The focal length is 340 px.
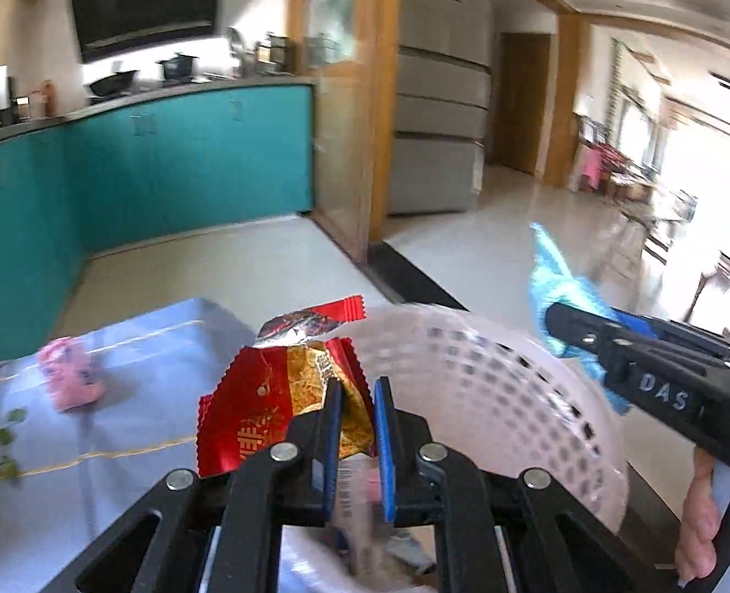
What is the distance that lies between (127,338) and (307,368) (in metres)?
0.33

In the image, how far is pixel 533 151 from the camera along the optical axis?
380.2cm

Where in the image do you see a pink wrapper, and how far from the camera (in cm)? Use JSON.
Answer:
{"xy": [70, 379], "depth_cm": 22.1}

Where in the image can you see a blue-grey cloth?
[56, 478]

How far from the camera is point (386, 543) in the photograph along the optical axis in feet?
0.89

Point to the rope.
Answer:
(563, 291)

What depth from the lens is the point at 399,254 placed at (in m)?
1.54

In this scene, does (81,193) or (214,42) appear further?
(214,42)

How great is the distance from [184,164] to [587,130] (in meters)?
4.43

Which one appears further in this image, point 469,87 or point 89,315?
point 469,87

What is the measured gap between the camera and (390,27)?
0.98m

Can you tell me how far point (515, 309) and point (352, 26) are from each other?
135.4cm

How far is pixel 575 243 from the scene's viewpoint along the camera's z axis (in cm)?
197.0

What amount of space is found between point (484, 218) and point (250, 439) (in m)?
2.29

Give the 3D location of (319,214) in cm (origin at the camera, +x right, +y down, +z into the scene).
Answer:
(-24.9, -44.9, 180.4)

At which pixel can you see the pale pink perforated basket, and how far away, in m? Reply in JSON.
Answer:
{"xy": [486, 368], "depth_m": 0.328}

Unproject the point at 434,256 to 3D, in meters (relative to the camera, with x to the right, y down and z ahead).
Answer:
(0.337, -0.196, 1.600)

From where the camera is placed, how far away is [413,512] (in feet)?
0.21

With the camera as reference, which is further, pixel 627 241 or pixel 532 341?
pixel 627 241

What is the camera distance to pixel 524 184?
3409 mm

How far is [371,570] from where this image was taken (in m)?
0.26
